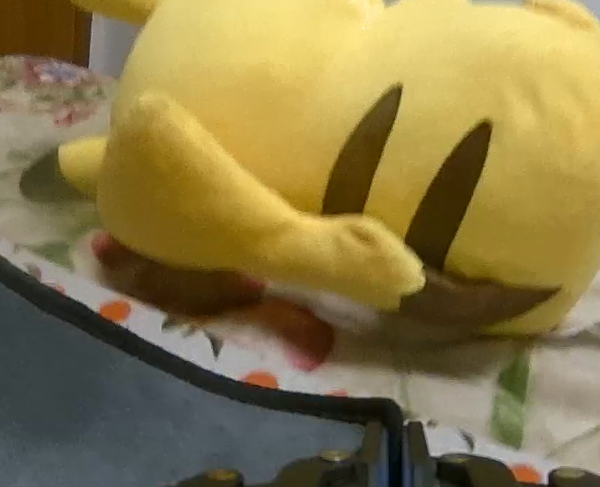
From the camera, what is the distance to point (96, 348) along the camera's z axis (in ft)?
0.641

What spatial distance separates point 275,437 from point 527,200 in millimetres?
188

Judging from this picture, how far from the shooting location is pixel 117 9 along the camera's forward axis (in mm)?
387

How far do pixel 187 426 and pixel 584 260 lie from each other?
243mm

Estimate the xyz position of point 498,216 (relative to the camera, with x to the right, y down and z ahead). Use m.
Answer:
(0.109, -0.017, 0.273)

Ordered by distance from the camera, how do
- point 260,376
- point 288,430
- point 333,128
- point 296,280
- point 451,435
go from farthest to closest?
point 333,128, point 296,280, point 260,376, point 451,435, point 288,430

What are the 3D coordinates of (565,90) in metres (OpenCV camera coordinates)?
(0.145, -0.092, 0.260)

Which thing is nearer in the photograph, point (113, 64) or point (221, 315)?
point (221, 315)

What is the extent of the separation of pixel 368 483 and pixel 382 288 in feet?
0.637

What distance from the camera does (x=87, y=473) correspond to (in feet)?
0.569

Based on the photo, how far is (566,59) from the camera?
0.268m

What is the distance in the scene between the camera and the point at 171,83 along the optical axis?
32.4 cm

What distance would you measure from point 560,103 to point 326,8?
16.8 cm

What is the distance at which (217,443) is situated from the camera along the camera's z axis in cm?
17.3

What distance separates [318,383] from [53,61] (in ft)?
2.599

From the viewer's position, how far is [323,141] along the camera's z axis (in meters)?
0.315

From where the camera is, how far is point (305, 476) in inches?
3.44

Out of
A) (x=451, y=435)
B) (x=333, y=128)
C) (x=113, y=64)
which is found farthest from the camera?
(x=113, y=64)

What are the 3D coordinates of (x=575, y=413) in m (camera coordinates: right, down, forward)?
(0.172, 0.106, 0.283)

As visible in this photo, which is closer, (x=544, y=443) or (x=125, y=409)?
(x=125, y=409)

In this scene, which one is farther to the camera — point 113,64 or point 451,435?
point 113,64

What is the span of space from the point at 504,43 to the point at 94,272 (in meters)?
0.315

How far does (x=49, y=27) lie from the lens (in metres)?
1.507
